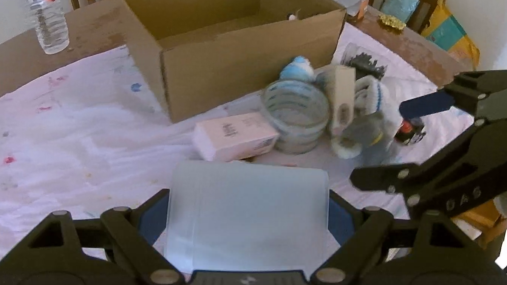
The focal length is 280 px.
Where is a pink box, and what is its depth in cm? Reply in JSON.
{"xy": [232, 137], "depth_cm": 27.2}
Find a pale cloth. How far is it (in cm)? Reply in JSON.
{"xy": [84, 139], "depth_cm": 31.3}
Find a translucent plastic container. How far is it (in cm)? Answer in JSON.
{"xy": [296, 107], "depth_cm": 37.6}
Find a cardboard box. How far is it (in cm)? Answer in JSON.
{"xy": [209, 40], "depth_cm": 28.7}
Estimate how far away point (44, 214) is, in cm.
23.8
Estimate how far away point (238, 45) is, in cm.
31.4
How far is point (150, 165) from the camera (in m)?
0.300
